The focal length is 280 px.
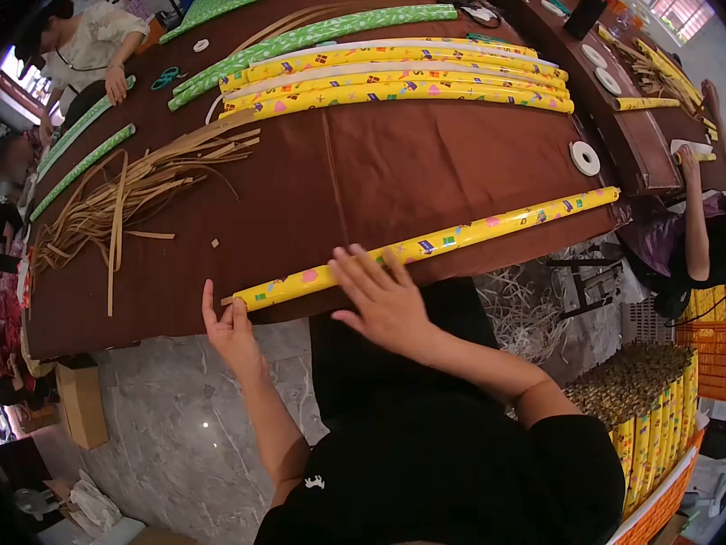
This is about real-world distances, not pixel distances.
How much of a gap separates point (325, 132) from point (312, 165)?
0.210ft

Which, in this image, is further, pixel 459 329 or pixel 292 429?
pixel 459 329

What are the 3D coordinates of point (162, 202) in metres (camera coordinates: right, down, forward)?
(-0.362, -0.125, 0.395)

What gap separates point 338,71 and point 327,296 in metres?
0.389

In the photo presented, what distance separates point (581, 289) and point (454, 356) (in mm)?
1049

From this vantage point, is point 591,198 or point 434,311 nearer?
point 591,198

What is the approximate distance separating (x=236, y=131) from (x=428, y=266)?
39.9cm

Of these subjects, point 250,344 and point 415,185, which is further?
point 415,185

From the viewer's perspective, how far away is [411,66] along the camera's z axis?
39.1 cm

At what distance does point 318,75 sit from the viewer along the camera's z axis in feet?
1.296

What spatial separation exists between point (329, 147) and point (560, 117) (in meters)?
0.475

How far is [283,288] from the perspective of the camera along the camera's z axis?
0.355m

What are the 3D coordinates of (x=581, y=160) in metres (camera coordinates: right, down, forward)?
(0.419, -0.220, 0.383)

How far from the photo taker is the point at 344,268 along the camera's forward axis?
1.137 ft

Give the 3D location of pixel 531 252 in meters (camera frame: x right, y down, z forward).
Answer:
(0.278, -0.034, 0.401)

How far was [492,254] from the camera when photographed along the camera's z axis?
0.388 m

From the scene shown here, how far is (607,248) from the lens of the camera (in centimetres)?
73.7

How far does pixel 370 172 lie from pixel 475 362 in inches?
12.01

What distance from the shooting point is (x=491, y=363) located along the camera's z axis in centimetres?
31.3

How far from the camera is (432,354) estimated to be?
1.092 feet

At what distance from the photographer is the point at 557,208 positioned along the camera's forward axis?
35.6cm
